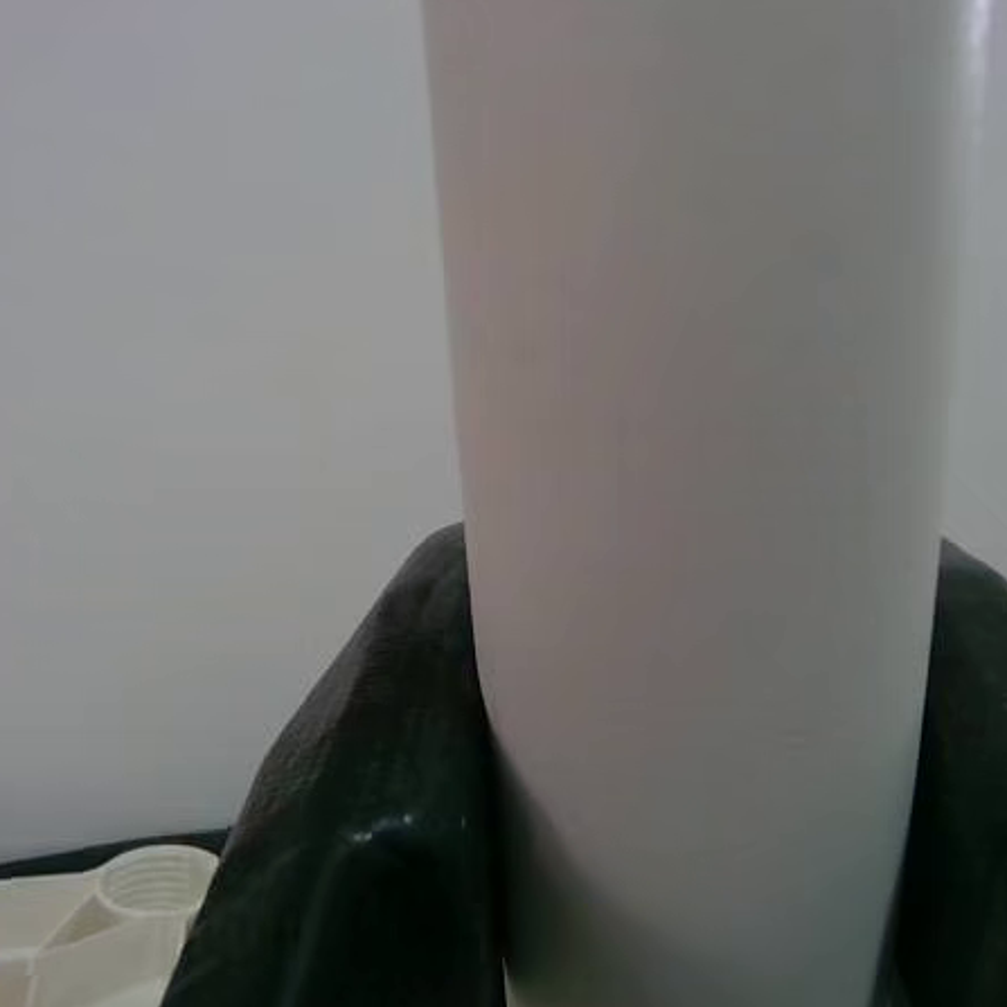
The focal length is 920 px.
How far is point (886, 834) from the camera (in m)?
0.061
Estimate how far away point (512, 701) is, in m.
0.062
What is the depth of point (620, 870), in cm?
6.1
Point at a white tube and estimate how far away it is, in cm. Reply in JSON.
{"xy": [694, 478], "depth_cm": 5.5}
